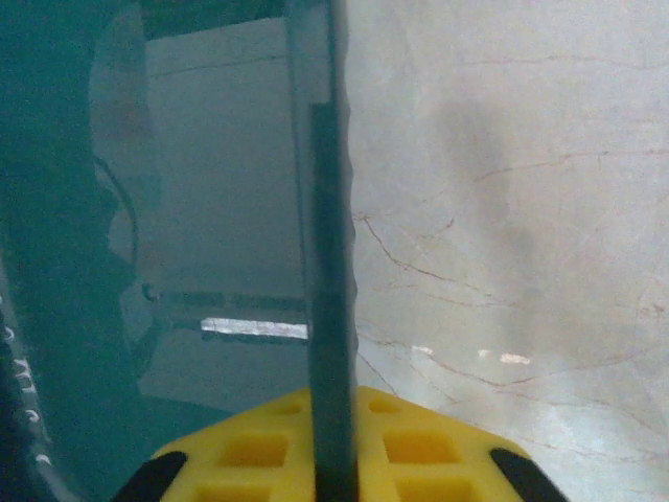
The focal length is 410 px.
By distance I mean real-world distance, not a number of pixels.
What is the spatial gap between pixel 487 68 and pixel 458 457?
0.285 feet

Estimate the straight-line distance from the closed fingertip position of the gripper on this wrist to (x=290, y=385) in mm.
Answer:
49

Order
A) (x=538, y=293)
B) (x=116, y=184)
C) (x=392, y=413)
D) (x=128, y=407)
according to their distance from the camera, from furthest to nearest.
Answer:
1. (x=128, y=407)
2. (x=116, y=184)
3. (x=538, y=293)
4. (x=392, y=413)

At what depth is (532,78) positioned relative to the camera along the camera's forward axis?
0.10 metres

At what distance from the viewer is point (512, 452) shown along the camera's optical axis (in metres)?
0.06

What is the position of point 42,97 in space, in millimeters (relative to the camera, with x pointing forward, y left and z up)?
(140, 99, 53)

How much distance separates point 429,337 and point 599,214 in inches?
2.13

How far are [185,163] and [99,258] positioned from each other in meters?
0.05

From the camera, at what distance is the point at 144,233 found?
0.14m

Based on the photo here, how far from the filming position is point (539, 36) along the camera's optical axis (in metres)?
0.10

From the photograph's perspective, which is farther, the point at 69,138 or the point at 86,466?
the point at 86,466

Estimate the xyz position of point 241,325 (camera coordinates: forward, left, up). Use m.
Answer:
(0.140, 0.030, -0.025)

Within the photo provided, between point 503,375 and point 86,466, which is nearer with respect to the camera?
point 503,375

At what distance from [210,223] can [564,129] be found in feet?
0.34

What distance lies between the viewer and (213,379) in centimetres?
14.8

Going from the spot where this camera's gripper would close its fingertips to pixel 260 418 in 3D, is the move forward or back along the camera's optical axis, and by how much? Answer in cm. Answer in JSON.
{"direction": "back", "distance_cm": 1.9}

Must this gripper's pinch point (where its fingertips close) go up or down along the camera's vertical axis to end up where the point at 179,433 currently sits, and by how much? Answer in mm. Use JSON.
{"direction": "down", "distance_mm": 35}

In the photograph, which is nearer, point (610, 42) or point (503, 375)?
point (610, 42)

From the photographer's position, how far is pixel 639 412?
0.11 metres

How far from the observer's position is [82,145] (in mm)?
142

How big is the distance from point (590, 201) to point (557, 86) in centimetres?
2.9

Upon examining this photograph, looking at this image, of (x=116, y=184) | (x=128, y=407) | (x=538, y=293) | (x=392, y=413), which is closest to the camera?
(x=392, y=413)

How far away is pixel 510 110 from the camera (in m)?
0.10

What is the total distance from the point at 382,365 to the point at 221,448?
6.9 centimetres

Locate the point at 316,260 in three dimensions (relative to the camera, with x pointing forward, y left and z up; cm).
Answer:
(6.0, 0.2, -0.1)

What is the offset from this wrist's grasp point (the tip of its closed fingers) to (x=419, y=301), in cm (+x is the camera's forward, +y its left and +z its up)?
(2.5, -2.4, 2.1)

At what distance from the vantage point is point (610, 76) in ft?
0.31
